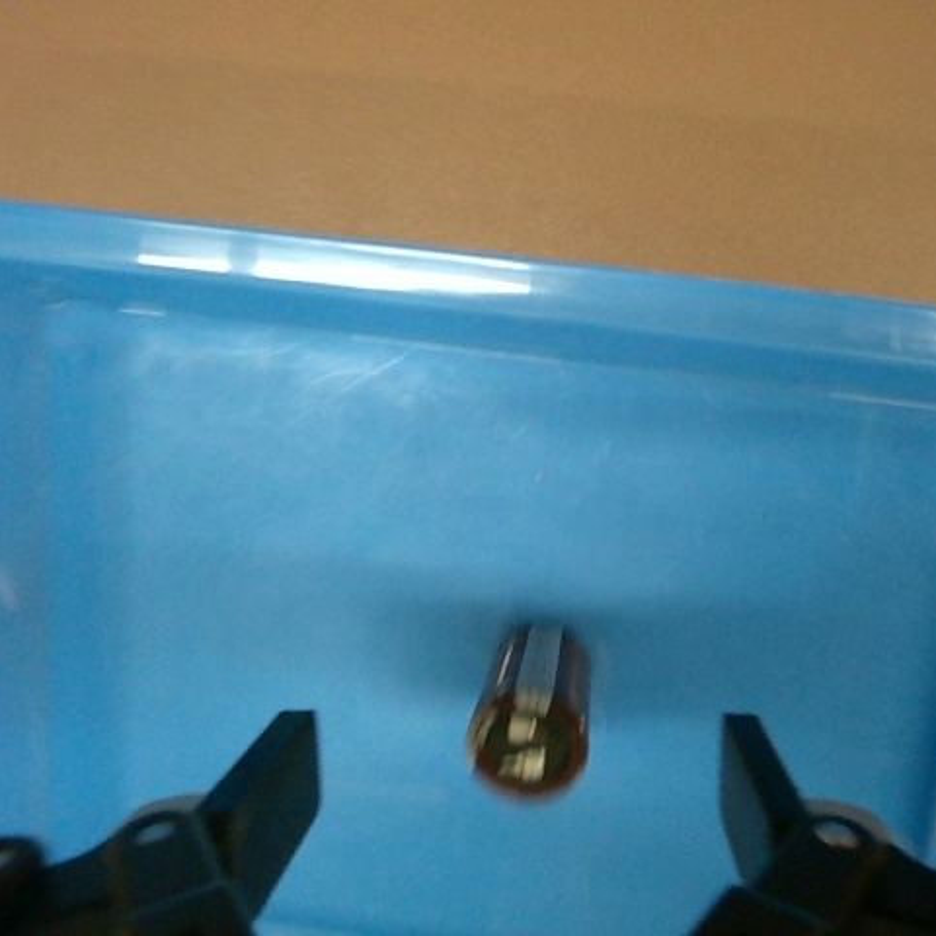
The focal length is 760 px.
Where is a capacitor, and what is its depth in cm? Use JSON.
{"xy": [531, 712], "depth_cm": 17.8}
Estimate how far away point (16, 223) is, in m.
0.176
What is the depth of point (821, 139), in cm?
19.8
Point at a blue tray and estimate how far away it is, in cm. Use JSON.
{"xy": [814, 507], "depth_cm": 21.4}
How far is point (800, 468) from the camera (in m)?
0.212
